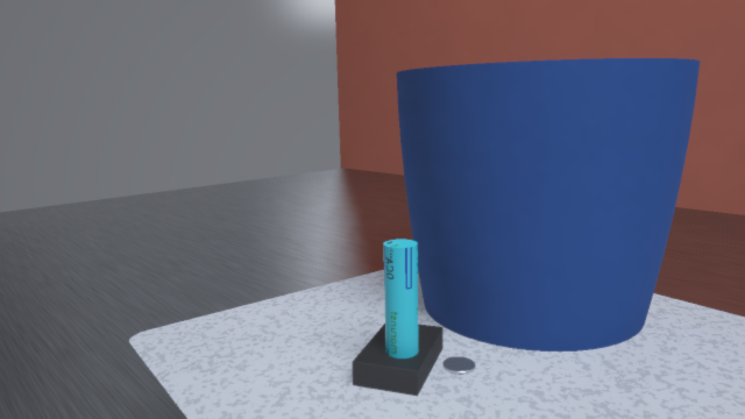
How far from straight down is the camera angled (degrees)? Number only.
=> 79
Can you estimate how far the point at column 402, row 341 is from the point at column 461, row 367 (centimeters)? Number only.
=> 4.5
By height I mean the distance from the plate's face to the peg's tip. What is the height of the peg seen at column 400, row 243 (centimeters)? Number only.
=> 6.6
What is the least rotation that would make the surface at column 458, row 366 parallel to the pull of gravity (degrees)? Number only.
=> 88
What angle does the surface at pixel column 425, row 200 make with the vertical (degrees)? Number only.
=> 7
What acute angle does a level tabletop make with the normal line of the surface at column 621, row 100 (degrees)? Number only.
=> 2
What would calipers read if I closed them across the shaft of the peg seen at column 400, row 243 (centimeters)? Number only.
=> 1.9
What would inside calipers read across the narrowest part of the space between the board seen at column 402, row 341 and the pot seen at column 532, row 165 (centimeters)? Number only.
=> 2.1
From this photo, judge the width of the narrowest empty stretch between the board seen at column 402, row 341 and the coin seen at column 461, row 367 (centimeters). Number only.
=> 0.5
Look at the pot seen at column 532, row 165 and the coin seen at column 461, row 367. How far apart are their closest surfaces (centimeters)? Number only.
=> 2.9
